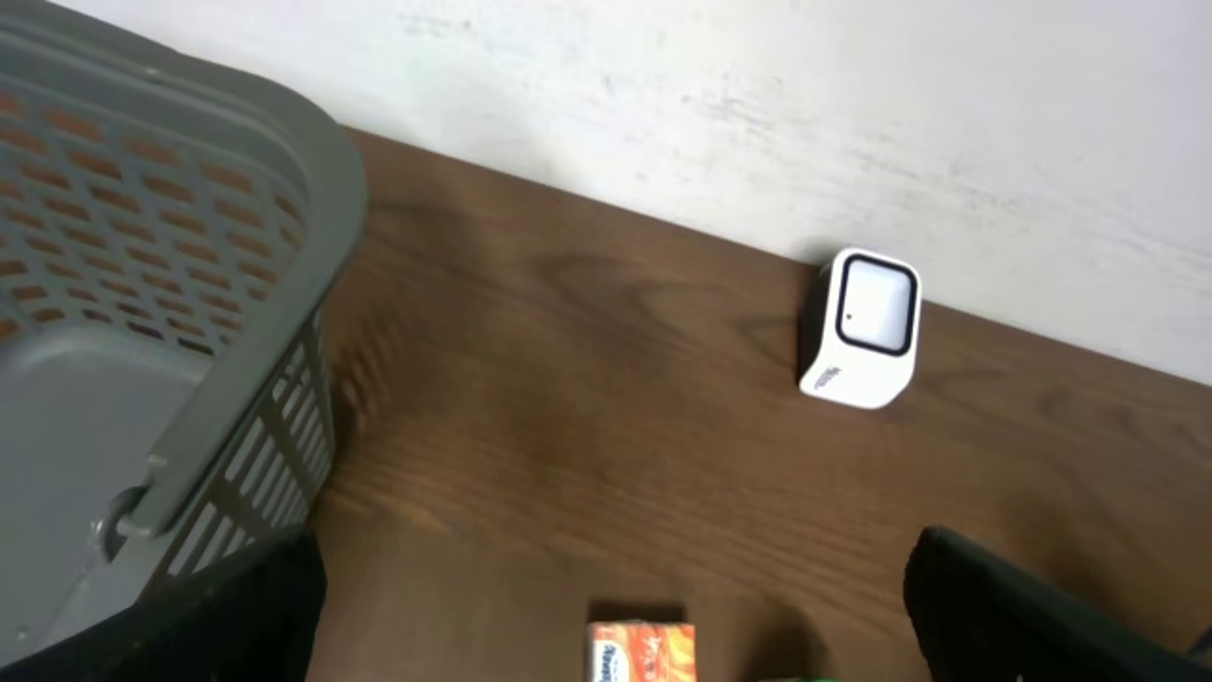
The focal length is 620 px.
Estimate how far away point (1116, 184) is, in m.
0.508
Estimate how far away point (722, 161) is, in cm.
56.6
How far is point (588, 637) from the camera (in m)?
0.431
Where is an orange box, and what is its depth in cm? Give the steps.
Pixel: (641, 652)
Edge pixels: (589, 651), (694, 651)
Size in the image = 694 − 589 = 105 px
True size ≈ 7.1 cm
Depth = focal length × true size ÷ size in the image = 620 × 7.1 ÷ 105 = 41.9 cm
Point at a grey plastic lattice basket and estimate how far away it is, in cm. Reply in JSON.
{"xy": [182, 186], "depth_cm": 30.2}
